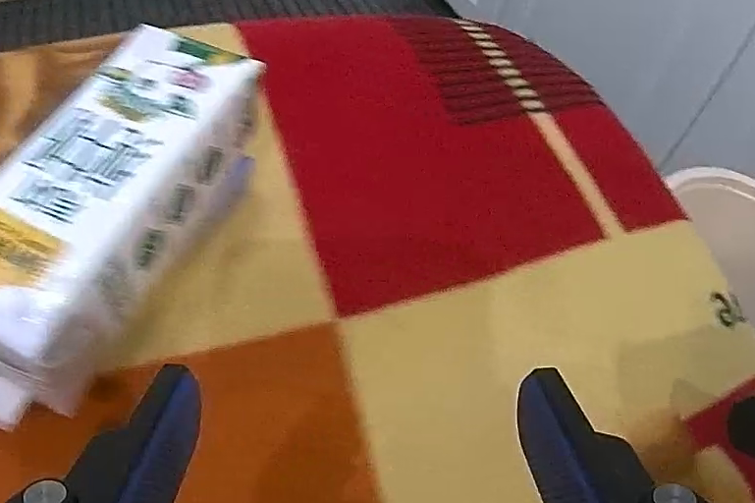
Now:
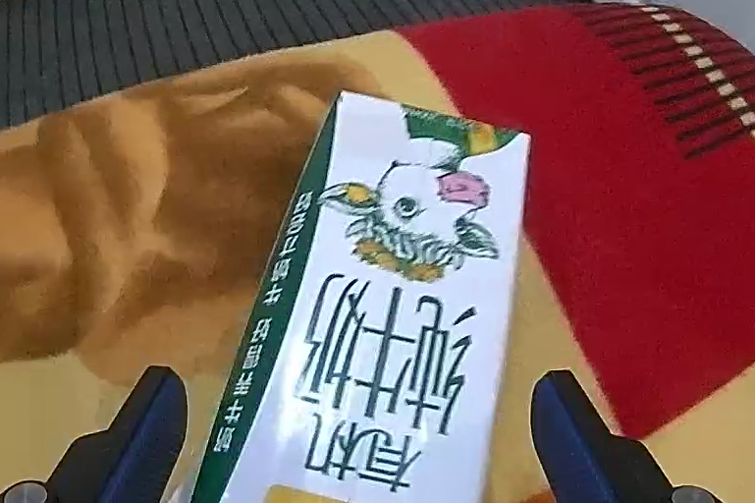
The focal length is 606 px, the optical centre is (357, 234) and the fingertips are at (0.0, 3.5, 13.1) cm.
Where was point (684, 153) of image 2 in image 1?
[457, 122]
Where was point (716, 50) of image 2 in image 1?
[519, 56]
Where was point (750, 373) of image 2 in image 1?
[479, 284]
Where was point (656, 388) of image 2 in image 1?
[379, 278]
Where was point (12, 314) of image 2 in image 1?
out of view
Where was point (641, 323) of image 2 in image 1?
[374, 230]
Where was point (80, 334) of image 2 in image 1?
out of view
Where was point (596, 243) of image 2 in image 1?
[348, 170]
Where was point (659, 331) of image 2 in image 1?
[393, 239]
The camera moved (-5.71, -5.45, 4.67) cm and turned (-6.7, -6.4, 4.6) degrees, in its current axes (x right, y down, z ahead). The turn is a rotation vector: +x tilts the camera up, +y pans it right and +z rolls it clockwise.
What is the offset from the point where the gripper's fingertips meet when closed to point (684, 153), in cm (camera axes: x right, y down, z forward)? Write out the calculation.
Same point in image 1: (457, 122)
Lens distortion: too large to triangulate
Estimated depth ≈ 20.4 cm
Right of the camera ≈ 12.4 cm
Down from the camera ≈ -3.1 cm
From the fingertips = (right, down, depth) − fingertips = (12.4, -3.1, 20.4) − (0.0, 3.5, 13.1) = (12.4, -6.6, 7.3) cm
Between the fingers? no
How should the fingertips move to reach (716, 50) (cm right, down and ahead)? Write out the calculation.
Same point in image 1: (519, 56)
Lens distortion: too large to triangulate
Estimated depth ≈ 24.2 cm
Right of the camera ≈ 17.1 cm
Down from the camera ≈ -8.8 cm
From the fingertips = (right, down, depth) − fingertips = (17.1, -8.8, 24.2) − (0.0, 3.5, 13.1) = (17.1, -12.3, 11.1) cm
Between the fingers? no
